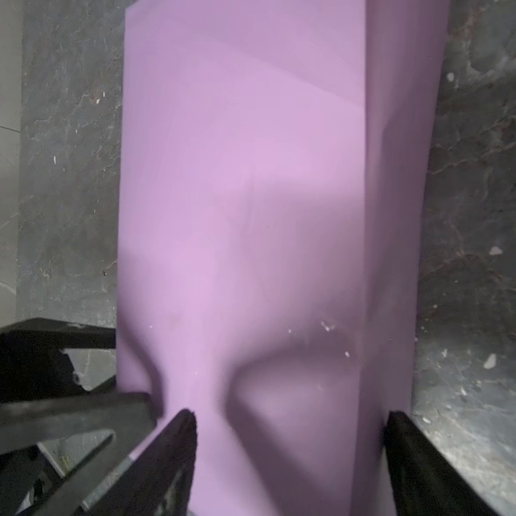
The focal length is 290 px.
Q1. L/R offset to the paper near (245, 201) from the tips?
A1. Left: 1.4 centimeters

Q2. image from the wrist: is it up or down to get on the paper near (245, 201)
A2. Up

Q3. How far should I advance the hand so its fingertips are level with the paper near (245, 201)?
A3. 3.0 centimeters

